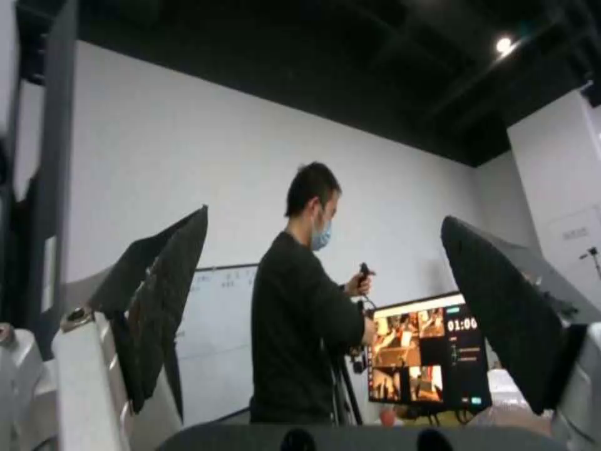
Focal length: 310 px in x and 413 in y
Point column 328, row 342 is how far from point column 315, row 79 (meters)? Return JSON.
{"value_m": 3.63}
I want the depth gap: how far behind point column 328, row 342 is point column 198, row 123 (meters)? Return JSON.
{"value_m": 1.97}
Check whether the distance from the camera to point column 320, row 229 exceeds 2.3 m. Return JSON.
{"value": false}
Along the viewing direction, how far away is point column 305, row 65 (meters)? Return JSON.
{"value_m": 4.17}
